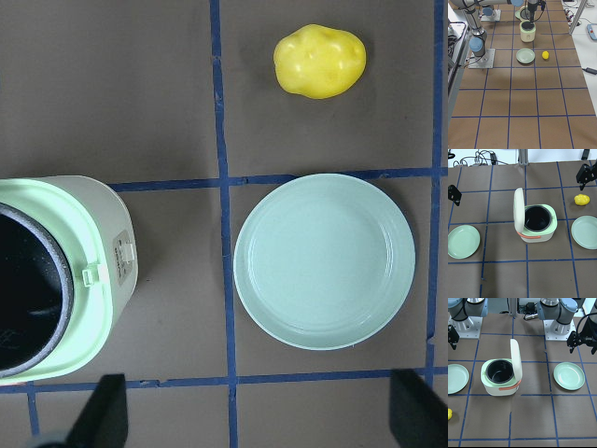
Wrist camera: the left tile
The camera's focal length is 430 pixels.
Q1. To get my fingers lined up with the rice cooker at <89, 233>, which way and how far do I move sideways?
(A) right: 116 mm (B) left: 116 mm
A1. (B)

Q2. From the camera's perspective on the wrist, up or down to point at the rice cooker at <89, 233>?
(A) down (B) up
A2. (B)

Q3. Measured only along the gripper's pointing direction, how far away from the fingertips is the rice cooker at <89, 233>?
(A) 17 mm (B) 38 mm (C) 178 mm (D) 82 mm
A3. (C)

